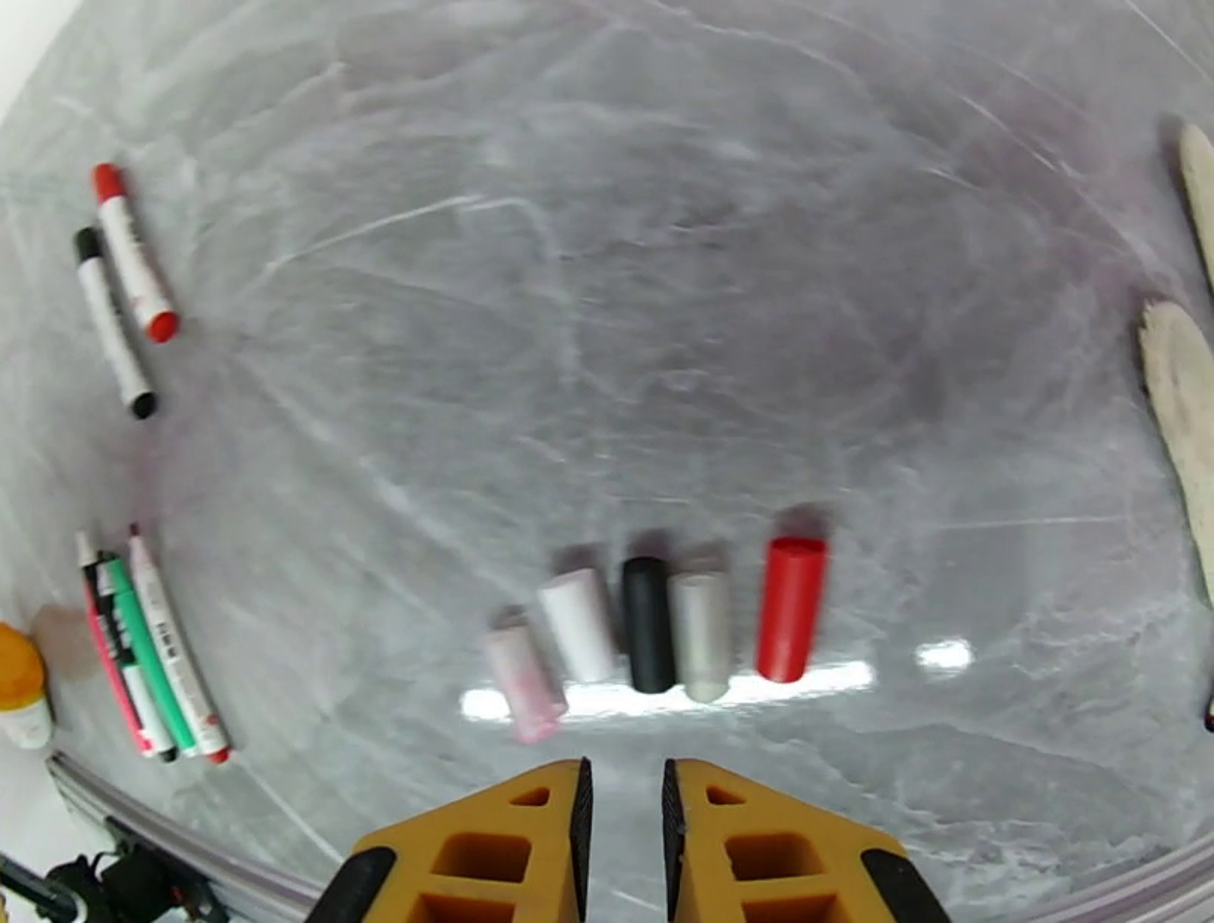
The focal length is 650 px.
**Question:** If the gripper were directly over the white cap located at column 571, row 600 but should be over the red pen cap located at column 794, row 559, which way should it shift to correct the error, left or right?
**Answer:** Right

**Question:** If the camera were level and pointing due north, would the red pen cap located at column 794, row 559 be toward the west or east?
**Answer:** East

